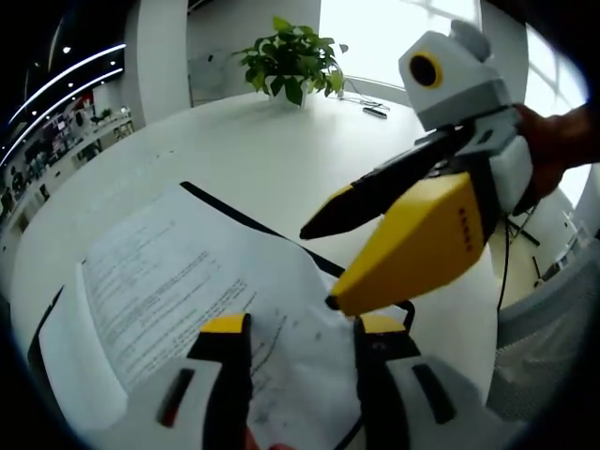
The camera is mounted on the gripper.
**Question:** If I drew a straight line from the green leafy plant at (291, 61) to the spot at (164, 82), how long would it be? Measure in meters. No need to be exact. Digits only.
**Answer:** 2.39

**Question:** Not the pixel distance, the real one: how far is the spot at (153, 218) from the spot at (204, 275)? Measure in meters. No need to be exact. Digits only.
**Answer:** 0.12

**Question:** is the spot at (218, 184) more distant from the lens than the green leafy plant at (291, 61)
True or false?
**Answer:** False

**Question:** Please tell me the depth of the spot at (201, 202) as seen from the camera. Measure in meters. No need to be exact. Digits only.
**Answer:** 0.21

